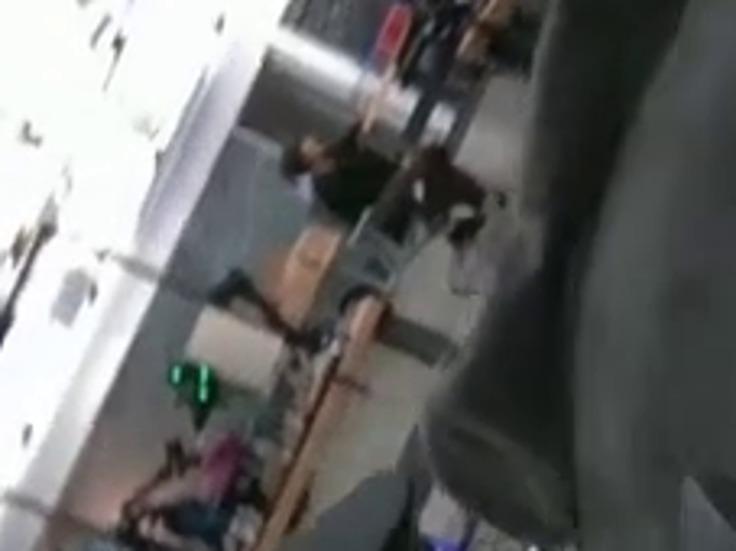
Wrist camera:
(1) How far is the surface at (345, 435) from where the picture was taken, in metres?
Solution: 2.92 m
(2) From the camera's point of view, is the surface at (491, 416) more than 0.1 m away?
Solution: Yes
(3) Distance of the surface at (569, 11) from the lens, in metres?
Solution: 0.20 m
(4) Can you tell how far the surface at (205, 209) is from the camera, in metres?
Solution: 3.84 m
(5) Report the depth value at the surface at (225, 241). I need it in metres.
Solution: 3.86 m
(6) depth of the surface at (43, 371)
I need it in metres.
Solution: 3.52 m
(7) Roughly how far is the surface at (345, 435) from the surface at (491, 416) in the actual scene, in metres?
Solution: 2.73 m
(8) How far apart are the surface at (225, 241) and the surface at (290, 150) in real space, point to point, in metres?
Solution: 0.41 m
